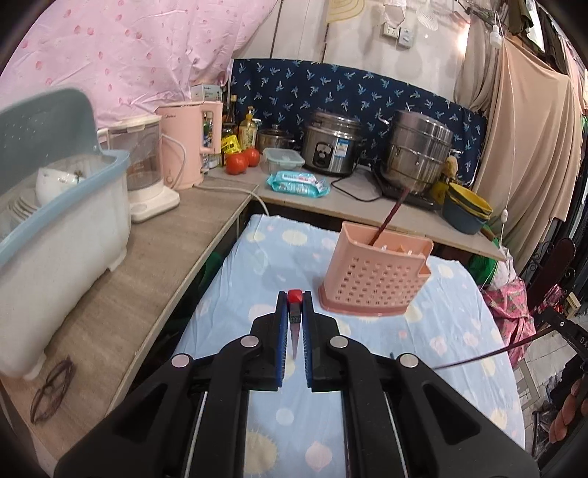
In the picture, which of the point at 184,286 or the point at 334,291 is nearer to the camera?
the point at 184,286

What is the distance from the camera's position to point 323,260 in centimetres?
48.8

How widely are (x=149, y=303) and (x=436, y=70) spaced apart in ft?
5.163

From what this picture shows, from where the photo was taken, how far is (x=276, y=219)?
59.8cm

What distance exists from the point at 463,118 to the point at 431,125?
0.508m

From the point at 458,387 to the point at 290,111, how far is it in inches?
49.88

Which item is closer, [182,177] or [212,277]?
[212,277]

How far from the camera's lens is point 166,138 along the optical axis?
1.541ft

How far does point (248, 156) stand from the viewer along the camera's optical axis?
83.6 cm

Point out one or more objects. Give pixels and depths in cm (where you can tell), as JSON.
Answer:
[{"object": "red chopstick", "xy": [295, 323]}, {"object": "pink kettle", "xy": [184, 143], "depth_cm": 50.5}, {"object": "white dish rack", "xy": [55, 228]}, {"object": "dark chopstick", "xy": [478, 358]}]

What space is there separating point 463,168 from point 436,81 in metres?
0.536

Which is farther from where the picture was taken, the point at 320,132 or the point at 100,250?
the point at 320,132

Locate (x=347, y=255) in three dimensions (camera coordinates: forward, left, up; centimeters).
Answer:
(31.9, -7.6, -2.4)

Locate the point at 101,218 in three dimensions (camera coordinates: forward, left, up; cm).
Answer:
(22.6, 26.5, 2.7)

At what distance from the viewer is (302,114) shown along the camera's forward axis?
1.051 m

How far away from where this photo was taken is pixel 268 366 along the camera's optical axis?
0.224 ft

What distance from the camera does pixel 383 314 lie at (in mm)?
388

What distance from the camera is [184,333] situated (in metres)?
0.291
